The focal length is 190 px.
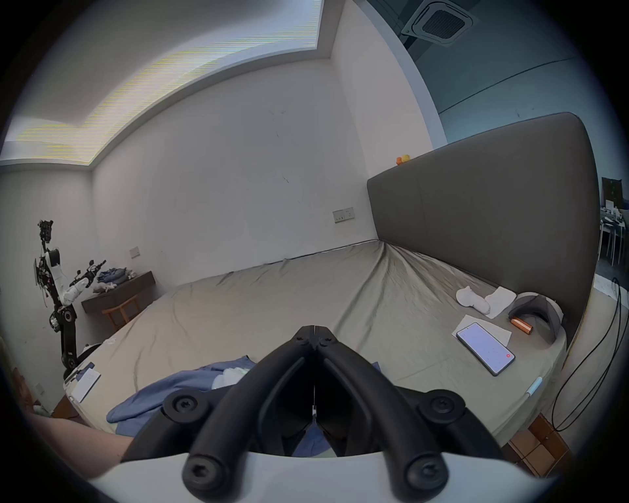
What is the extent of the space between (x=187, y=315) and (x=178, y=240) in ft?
3.04

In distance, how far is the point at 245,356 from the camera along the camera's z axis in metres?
0.47

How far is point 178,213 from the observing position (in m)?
1.37

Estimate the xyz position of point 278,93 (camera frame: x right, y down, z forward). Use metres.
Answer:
(-0.312, -1.403, 1.233)

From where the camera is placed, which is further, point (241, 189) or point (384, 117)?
point (241, 189)

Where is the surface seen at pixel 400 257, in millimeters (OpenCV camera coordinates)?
(470, 28, 948)

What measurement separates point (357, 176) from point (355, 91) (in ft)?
2.40

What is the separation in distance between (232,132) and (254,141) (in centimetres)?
23.0

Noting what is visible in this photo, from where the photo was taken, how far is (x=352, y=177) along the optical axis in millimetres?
1442

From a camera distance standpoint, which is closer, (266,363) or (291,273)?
(266,363)

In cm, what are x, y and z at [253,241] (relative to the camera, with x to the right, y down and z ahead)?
(-50.5, -8.8, 149.0)

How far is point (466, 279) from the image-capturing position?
538 millimetres

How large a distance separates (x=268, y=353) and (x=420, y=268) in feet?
2.33

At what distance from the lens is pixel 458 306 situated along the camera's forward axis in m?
0.43

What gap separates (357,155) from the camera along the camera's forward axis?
4.607ft

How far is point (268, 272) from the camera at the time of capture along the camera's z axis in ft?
4.20

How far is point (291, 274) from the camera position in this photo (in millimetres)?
1137

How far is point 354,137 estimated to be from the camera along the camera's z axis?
1.37 meters

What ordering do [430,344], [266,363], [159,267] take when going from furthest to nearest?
[159,267] → [430,344] → [266,363]

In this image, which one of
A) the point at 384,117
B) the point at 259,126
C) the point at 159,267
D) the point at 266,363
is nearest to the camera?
the point at 266,363

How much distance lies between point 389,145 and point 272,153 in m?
0.90

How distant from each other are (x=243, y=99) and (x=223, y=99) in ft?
0.67

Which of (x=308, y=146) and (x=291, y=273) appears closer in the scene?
(x=291, y=273)
